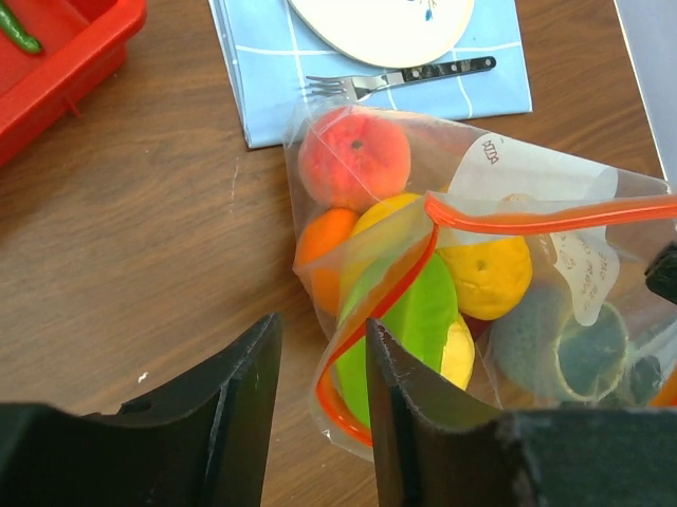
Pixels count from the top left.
Q: How much approach distance remains between the fingertips and the green chili at (34, 44), in cm? Answer in JSON.
A: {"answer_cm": 20.5}
Q: Left or right of the claw is the green chili at (34, 44)? Answer in JSON.
A: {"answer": "left"}
Q: Along the approach vector, what's the offset from the TCP to the red tray at (83, 34), in cm? Answer in JSON.
A: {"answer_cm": 16.0}
Q: Is the red tray at (83, 34) left or right of the robot hand? Answer in JSON.
A: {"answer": "left"}
